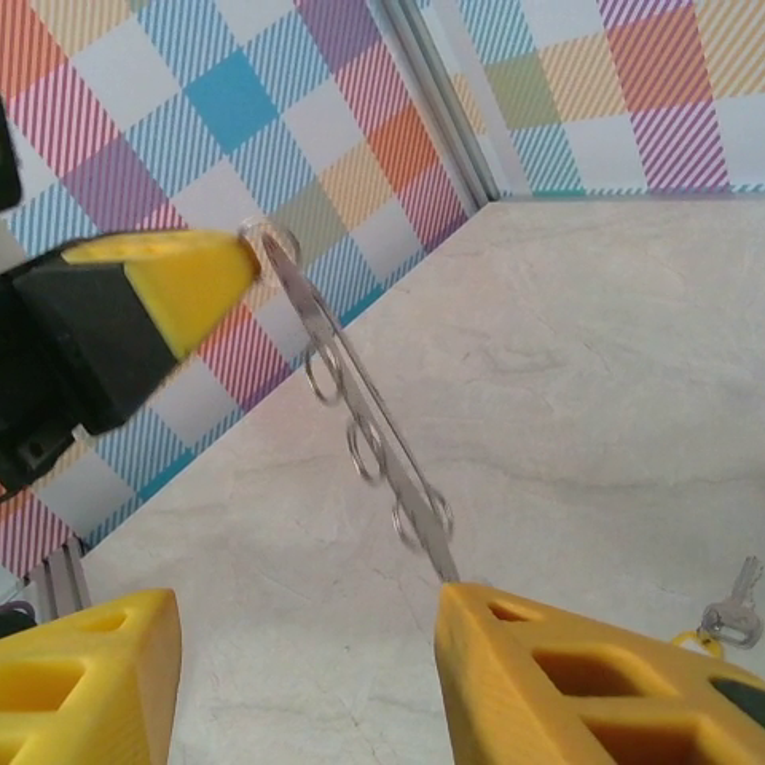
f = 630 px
The off-center distance of the tiny key at [732, 612] from the gripper centerline is 22.3cm to the right.
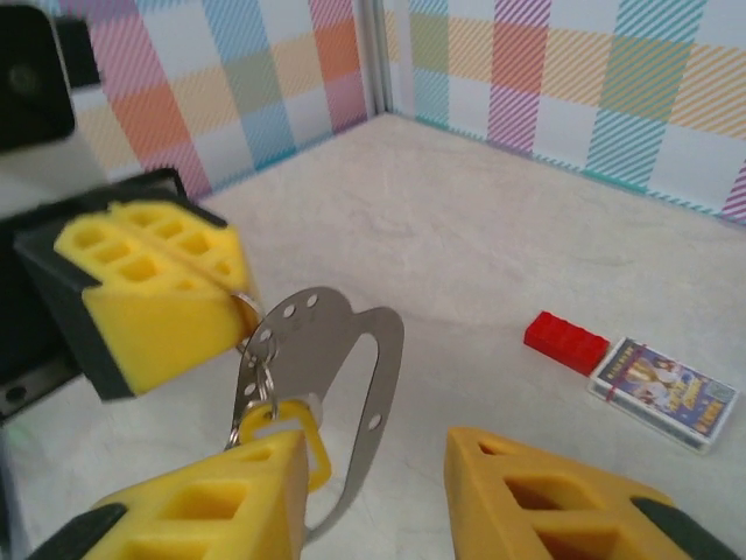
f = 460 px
The off-center distance of the small yellow-headed key at [291, 410] from the gripper centerline is 2.3cm to the left.
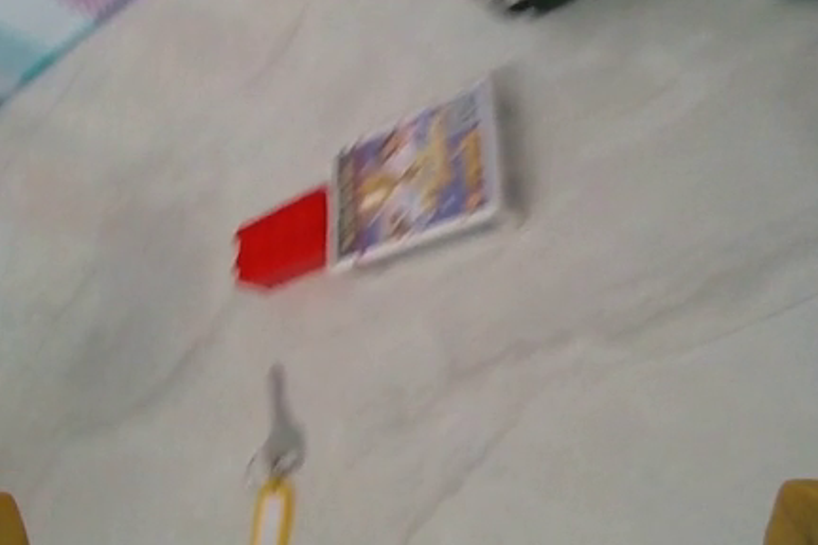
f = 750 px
The off-center distance of the key at [277, 455] from the gripper centerline is 5.1cm to the left.
